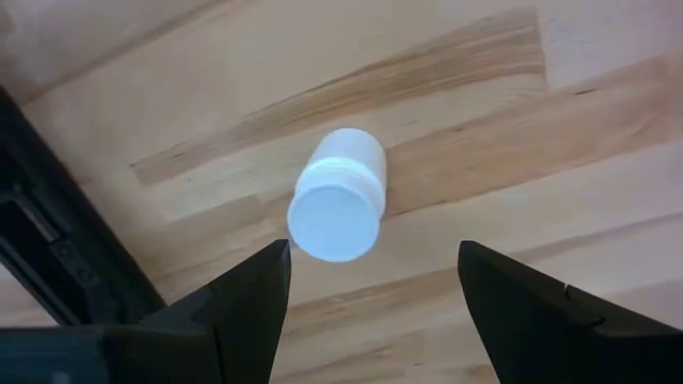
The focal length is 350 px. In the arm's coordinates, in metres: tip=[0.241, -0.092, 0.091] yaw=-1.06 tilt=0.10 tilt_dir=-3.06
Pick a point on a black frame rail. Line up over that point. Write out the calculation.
Black frame rail: at (53, 256)
Where the gripper would land: (373, 205)
Error right in the image: about -0.217 m
Error up in the image: about -0.074 m
Image right, in the arm's axes = (cos(yaw), sin(yaw)) = (cos(-1.06), sin(-1.06)) = (0.489, -0.872)
Image up, in the arm's axes = (-sin(yaw), cos(yaw)) = (0.872, 0.489)
Move = error right * image right + error up * image up = -0.217 * (0.489, -0.872) + (-0.074) * (0.872, 0.489) = (-0.171, 0.153) m
Goal = tip + move = (0.241, -0.092) + (-0.171, 0.153) = (0.070, 0.061) m
Length of the move = sqrt((-0.171)^2 + 0.153^2) = 0.229 m
Lined up before the move (within 0.02 m)? 0.229 >= 0.02, so no
